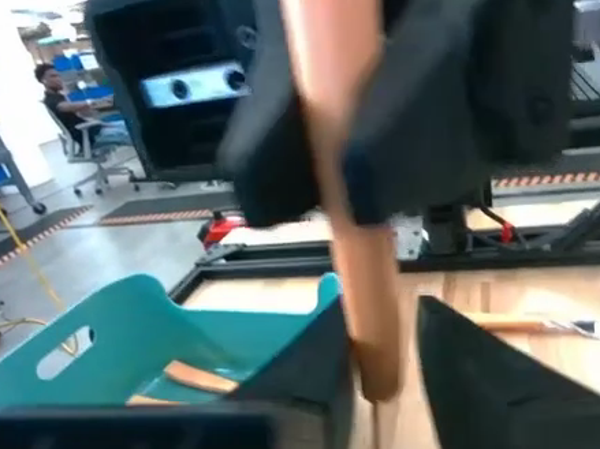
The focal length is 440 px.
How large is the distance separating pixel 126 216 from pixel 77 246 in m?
0.50

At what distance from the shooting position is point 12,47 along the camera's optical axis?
507.2 centimetres

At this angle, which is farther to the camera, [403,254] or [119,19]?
[403,254]

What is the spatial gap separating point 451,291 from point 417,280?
0.164 ft

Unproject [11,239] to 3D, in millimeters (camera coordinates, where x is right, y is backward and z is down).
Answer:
(-2429, -3999, 132)

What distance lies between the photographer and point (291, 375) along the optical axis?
6.5cm

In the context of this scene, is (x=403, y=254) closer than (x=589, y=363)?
No

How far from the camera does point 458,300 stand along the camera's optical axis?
1.581ft

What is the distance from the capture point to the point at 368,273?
75mm

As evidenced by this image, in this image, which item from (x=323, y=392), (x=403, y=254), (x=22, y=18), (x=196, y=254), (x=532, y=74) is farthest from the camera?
(x=22, y=18)

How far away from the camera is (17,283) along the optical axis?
3.22 meters

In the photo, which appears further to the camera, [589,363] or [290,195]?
[589,363]

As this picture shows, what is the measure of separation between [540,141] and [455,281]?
45.1cm

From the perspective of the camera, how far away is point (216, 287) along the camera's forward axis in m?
0.65

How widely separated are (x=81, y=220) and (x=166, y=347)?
4141 millimetres

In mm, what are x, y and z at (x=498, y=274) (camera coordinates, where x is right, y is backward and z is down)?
(237, -504, 60)

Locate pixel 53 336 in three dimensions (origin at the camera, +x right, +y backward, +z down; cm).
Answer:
(-22.2, -42.2, 10.2)

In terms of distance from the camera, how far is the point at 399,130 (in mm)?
63

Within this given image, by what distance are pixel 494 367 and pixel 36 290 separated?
3.45 metres

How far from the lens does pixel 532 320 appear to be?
0.41 meters

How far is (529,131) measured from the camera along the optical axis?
93 millimetres

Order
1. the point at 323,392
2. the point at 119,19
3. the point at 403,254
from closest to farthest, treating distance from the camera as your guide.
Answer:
the point at 323,392
the point at 119,19
the point at 403,254

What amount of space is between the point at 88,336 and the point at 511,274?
46.3cm
